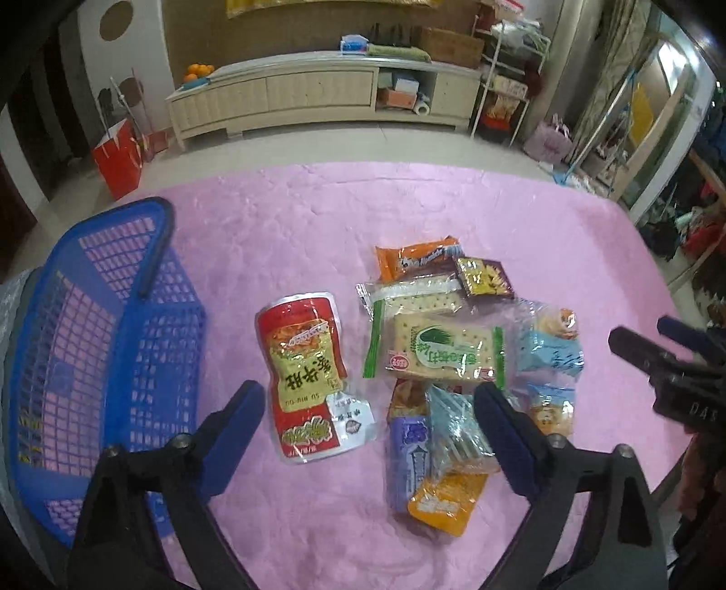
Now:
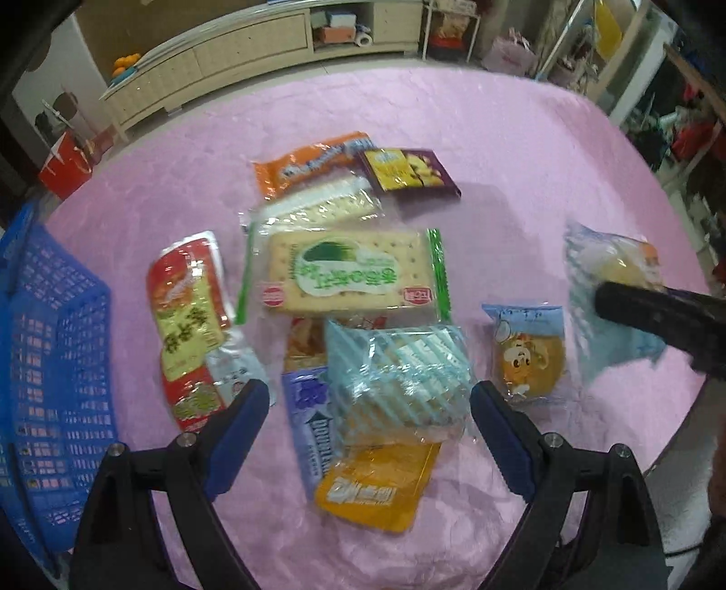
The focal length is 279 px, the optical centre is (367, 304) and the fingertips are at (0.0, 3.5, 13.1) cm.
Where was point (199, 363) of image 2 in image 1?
[320, 401]
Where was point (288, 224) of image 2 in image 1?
[405, 307]
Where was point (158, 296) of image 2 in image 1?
[279, 337]
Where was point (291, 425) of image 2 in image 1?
[398, 454]
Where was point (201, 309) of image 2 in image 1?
[326, 359]
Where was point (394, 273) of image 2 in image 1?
[475, 357]
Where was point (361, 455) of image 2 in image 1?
[443, 479]
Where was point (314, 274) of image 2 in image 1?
[427, 351]
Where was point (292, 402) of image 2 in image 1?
[401, 438]
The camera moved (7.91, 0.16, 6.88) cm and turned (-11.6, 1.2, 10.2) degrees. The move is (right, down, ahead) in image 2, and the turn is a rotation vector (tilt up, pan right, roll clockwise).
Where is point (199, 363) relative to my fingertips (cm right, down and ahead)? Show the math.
In image 1: (320, 401)
Lens distortion: too large to triangulate
Depth ≈ 15.8 cm
Right of the camera ≈ -11.2 cm
Down from the camera ≈ 3.9 cm
From the fingertips = (right, down, depth) − fingertips = (-11.2, 3.9, 15.8) − (0.0, 3.5, 13.1) = (-11.2, 0.4, 2.7) cm
Between the fingers? no
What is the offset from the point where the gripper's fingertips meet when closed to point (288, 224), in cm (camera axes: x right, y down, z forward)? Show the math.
In image 1: (405, 307)
Lens distortion: small
Without the rotation = (405, 307) rotated by (11.6, -1.2, -10.2) degrees = (395, 244)
Shift in x = 395 − 288 = 107 px
Pixels from centre = 395 − 367 = 28 px
Depth = (focal length × move right − pixels from centre × move ahead) ÷ shift = (279 × 7.91 − 28 × 6.88) ÷ 107 = (2206.89 − 192.64) ÷ 107 = 2014.25 ÷ 107 = 18.8 cm
Right of the camera ≈ -5.7 cm
Down from the camera ≈ -5.7 cm
From the fingertips = (right, down, depth) − fingertips = (-5.7, -5.7, 18.8) − (0.0, 3.5, 13.1) = (-5.7, -9.2, 5.7) cm
Between the fingers? no
